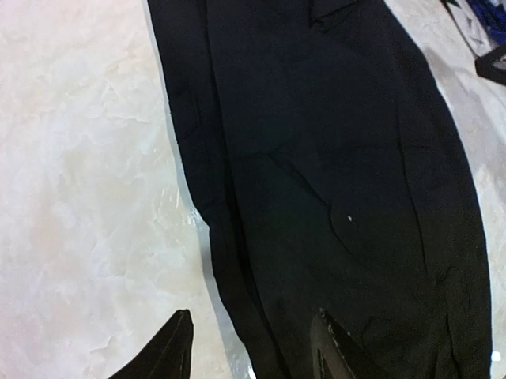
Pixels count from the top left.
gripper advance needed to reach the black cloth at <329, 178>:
11.1 centimeters
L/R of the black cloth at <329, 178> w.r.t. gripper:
right
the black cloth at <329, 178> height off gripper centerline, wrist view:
up 1.3 centimeters
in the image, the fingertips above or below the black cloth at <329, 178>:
below
